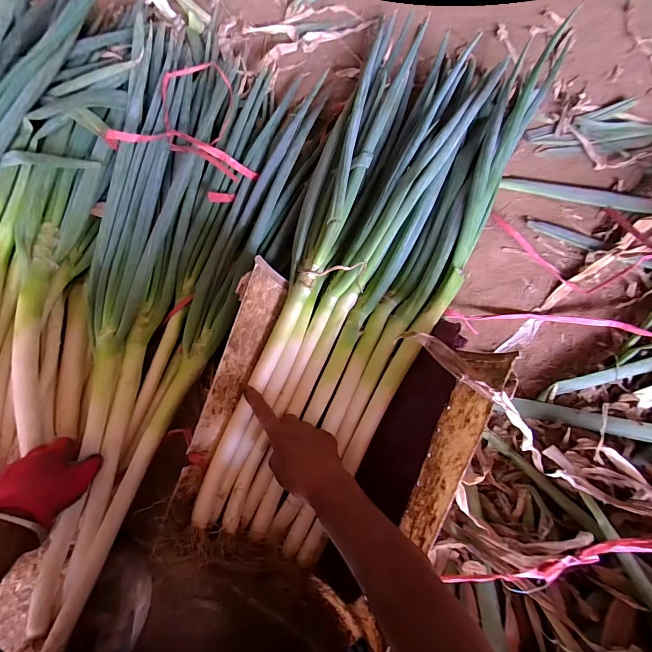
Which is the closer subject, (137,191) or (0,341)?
(0,341)

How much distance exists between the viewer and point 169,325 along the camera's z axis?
1.746 ft

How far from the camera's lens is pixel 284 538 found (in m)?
0.463

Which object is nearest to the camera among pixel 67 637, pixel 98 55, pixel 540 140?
pixel 67 637

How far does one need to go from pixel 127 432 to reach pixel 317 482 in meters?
0.285

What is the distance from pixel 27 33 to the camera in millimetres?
493

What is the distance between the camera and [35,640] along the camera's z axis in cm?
39.6

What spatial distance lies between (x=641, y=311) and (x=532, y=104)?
1.285 feet

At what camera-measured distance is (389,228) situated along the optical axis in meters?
0.524

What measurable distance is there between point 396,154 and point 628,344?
477mm

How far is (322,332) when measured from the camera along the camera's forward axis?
0.521m

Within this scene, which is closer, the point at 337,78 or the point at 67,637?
the point at 67,637

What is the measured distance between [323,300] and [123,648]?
0.494 metres

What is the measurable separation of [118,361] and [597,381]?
698mm

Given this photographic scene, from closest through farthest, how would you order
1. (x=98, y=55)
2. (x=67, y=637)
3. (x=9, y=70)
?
(x=67, y=637), (x=9, y=70), (x=98, y=55)

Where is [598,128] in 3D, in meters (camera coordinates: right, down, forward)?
(0.517, -0.374, 0.680)

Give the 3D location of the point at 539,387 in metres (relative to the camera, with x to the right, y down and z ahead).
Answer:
(0.324, 0.093, 0.544)

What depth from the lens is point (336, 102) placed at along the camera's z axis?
671 millimetres

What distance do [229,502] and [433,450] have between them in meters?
0.265

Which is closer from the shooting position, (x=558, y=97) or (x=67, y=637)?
(x=67, y=637)

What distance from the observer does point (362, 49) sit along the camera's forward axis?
2.300 feet

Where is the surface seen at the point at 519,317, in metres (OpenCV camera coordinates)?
(0.311, -0.014, 0.576)

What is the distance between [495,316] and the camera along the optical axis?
578 mm
